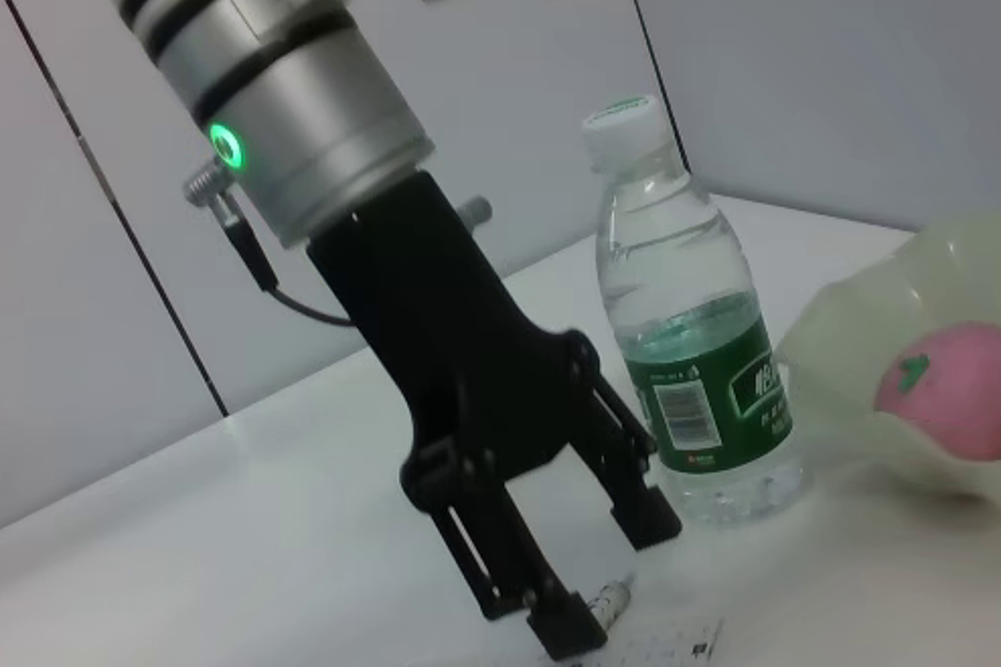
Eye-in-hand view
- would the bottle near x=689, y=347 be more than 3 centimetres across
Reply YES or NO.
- YES
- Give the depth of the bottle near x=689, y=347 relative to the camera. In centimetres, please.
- Looks like 48.3 centimetres.
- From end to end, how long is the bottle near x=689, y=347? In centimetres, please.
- It measures roughly 17.7 centimetres.
